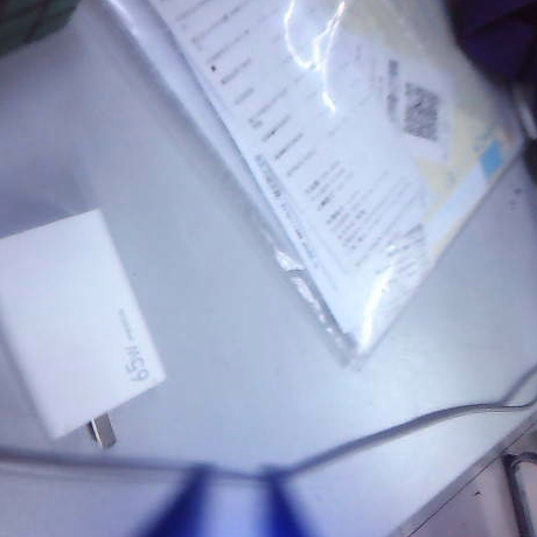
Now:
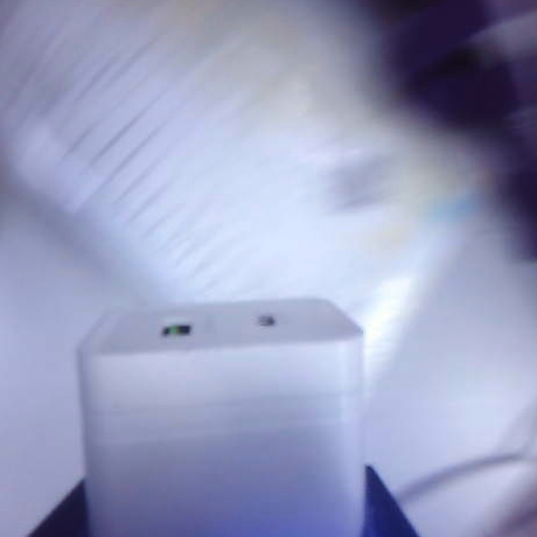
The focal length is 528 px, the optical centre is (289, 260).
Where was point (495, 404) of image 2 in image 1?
[494, 355]
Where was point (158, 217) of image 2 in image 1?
[251, 91]
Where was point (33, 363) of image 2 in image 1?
[101, 212]
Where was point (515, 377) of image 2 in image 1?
[514, 335]
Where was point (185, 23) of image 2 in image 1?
out of view
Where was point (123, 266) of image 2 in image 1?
[206, 134]
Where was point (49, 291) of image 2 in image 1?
[129, 140]
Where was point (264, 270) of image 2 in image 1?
[337, 175]
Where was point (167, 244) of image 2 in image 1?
[255, 122]
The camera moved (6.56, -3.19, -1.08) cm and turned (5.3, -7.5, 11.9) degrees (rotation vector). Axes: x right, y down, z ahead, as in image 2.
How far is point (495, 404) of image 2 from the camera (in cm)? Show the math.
Match in image 1: (494, 355)
Lens distortion: small
With the camera's turn undone = (494, 355) rotated by (-5.3, 7.5, -11.9) degrees = (605, 358)
Shift in x = 605 - 495 = 110 px
Pixels from centre = 605 - 289 = 316 px
Depth = (focal length * move right - pixels from centre * move ahead) / shift = (528 * 6.56 - 316 * (-1.08)) / 110 = (3463.68 - (-341.28)) / 110 = 3804.96 / 110 = 34.6 cm
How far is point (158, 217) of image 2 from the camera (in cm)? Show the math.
Match in image 1: (251, 91)
Lens distortion: small
With the camera's turn undone = (251, 91) rotated by (-5.3, 7.5, -11.9) degrees = (292, 148)
Shift in x = 292 - 158 = 134 px
Pixels from centre = 292 - 289 = 3 px
Depth = (focal length * move right - pixels from centre * move ahead) / shift = (528 * 6.56 - 3 * (-1.08)) / 134 = (3463.68 - (-3.24)) / 134 = 3466.92 / 134 = 25.9 cm
